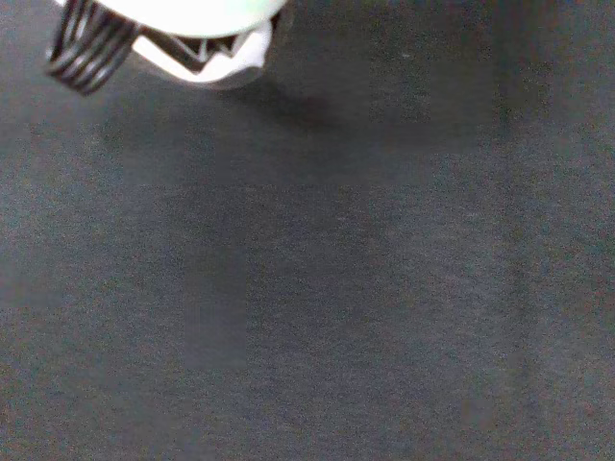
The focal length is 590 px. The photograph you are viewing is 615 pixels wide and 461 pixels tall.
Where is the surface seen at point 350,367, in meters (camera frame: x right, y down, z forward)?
(0.007, 0.024, 0.102)

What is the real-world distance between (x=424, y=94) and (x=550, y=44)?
1.30 inches

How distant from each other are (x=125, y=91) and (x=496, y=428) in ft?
0.336

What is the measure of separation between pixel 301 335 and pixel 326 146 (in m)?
0.042

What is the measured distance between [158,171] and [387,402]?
6.5 cm

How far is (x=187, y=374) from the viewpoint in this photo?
4.04 inches

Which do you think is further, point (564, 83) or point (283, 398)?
point (564, 83)

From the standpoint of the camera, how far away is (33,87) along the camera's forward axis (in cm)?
13.3

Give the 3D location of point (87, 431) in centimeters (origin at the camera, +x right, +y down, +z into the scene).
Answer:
(-3.7, 3.3, 9.8)

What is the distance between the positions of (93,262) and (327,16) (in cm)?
7.9

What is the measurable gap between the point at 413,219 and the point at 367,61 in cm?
4.2

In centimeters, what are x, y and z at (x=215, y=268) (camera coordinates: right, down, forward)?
(-1.8, 0.7, 11.2)

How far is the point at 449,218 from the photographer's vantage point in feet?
0.379

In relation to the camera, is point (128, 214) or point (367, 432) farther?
point (128, 214)

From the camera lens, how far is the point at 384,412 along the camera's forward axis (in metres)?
0.099

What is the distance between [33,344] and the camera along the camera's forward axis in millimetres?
106

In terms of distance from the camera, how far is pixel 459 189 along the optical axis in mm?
119

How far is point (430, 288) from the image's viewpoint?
0.109 metres

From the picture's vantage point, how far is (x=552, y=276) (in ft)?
0.359

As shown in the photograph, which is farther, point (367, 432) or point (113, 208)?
point (113, 208)

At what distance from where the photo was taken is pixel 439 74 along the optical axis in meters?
0.133
